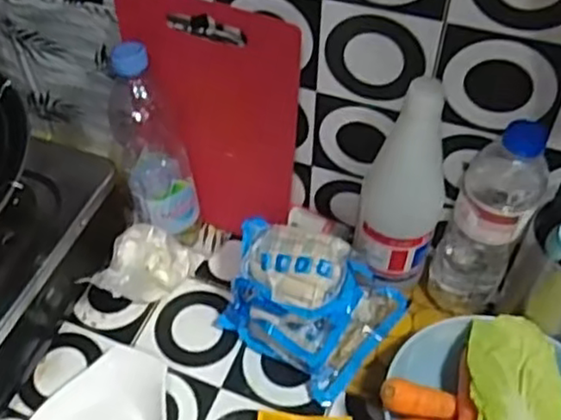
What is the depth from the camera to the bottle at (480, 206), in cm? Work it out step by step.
Edge pixels: (536, 121), (443, 311)
Real size across the line of sight: about 18.9 cm
Size in pixels = sqrt((536 - 443)^2 + (311 - 121)^2) = 212 px
Focal length: about 680 px
Distance = focal length * real size / size in pixels = 680 * 18.9 / 212 = 60.6 cm
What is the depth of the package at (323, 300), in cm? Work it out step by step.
Edge pixels: (242, 223), (387, 335)
Real size across the line of sight: about 17.6 cm
Size in pixels = sqrt((387 - 242)^2 + (335 - 223)^2) = 183 px
Distance = focal length * real size / size in pixels = 680 * 17.6 / 183 = 65.4 cm
